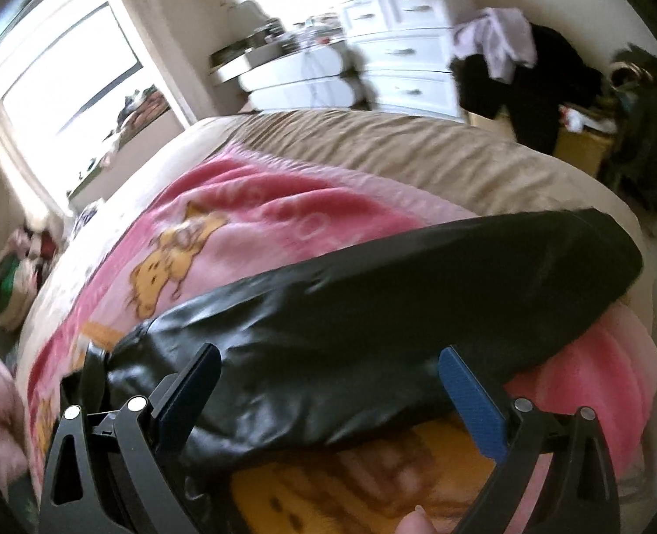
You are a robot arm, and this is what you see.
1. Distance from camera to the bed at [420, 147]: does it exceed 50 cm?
no
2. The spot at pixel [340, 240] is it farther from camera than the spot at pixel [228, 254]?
no
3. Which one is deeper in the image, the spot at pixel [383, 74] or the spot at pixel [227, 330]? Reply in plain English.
That's the spot at pixel [383, 74].
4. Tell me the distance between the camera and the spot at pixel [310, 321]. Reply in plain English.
18.4 cm.
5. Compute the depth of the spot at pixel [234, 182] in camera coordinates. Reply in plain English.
Estimated at 37.0 cm.
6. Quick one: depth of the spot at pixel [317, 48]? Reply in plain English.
Estimated at 103.7 cm.
